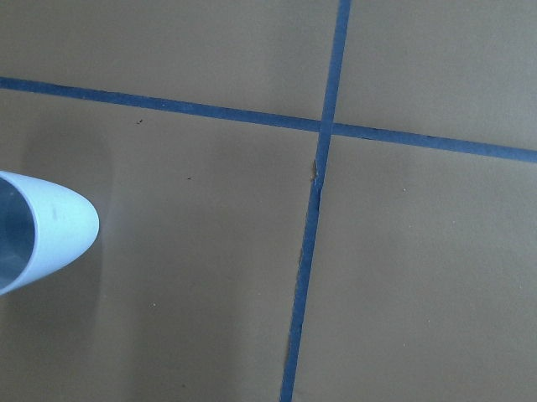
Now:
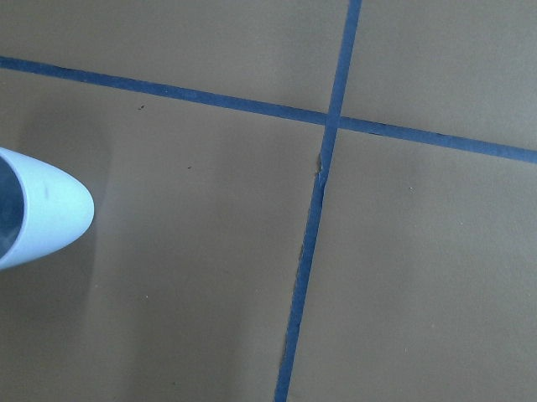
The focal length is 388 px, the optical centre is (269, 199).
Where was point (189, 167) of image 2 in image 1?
[189, 178]
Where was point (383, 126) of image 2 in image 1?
[375, 131]
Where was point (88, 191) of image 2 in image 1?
[93, 206]
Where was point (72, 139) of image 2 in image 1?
[74, 155]
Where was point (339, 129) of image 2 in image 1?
[332, 135]
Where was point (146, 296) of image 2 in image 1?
[153, 304]
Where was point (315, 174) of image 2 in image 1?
[311, 180]
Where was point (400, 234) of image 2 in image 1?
[395, 234]
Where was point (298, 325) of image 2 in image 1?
[300, 325]
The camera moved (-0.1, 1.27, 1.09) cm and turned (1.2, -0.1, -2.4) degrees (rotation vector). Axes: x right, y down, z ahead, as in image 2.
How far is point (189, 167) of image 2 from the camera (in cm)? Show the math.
Same point in image 1: (189, 178)
Lens distortion: small
With the camera's turn undone = (189, 178) rotated by (-1.2, 0.1, 2.4) degrees = (191, 183)
Shift in y = 183 - 167 = 16 px
Pixels from centre = 183 - 199 = -16 px
Depth = (focal length * move down - pixels from centre * move ahead) / shift = (388 * 1.27 - (-16) * 1.09) / 16 = (492.76 - (-17.44)) / 16 = 510.2 / 16 = 31.9 cm
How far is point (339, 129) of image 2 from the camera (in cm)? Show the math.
Same point in image 1: (332, 135)
Lens distortion: small
With the camera's turn undone = (332, 135) rotated by (-1.2, 0.1, 2.4) degrees = (335, 146)
Shift in y = 146 - 129 = 17 px
Pixels from centre = 146 - 199 = -53 px
Depth = (focal length * move down - pixels from centre * move ahead) / shift = (388 * 1.27 - (-53) * 1.09) / 17 = (492.76 - (-57.77)) / 17 = 550.53 / 17 = 32.4 cm
